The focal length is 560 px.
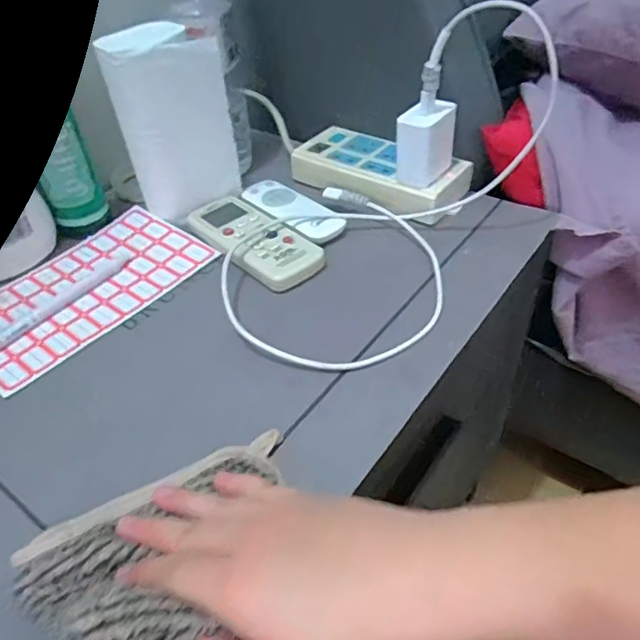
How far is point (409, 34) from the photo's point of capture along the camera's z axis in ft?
1.842

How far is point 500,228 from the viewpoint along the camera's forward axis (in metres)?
0.489

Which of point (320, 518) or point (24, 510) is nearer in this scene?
point (320, 518)

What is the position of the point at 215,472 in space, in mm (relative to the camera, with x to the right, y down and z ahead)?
(-59, 85, 311)

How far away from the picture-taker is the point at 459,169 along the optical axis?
501 millimetres

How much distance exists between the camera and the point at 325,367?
376 millimetres

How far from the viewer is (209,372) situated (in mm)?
396

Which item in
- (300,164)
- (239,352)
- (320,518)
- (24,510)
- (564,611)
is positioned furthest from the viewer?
(300,164)

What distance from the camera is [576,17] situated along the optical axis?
0.518m

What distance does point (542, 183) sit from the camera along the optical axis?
1.651 feet

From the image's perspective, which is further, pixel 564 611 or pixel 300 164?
pixel 300 164

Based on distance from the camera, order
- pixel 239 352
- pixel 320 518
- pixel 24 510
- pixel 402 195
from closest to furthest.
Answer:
1. pixel 320 518
2. pixel 24 510
3. pixel 239 352
4. pixel 402 195

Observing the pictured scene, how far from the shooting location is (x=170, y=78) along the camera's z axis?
0.433 m

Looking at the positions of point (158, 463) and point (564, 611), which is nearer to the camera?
point (564, 611)

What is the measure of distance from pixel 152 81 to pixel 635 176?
434 millimetres

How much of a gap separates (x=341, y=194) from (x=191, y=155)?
0.135 m

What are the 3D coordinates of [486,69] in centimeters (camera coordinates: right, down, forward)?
(14.7, -22.1, 49.2)

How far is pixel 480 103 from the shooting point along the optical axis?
51.1cm

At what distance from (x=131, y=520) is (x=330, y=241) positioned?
27.5cm

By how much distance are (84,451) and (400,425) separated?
0.203 meters

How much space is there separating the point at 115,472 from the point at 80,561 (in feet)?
0.251

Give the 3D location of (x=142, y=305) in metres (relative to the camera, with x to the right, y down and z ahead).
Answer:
(-0.139, -0.011, 0.435)

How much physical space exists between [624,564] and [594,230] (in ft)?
1.107
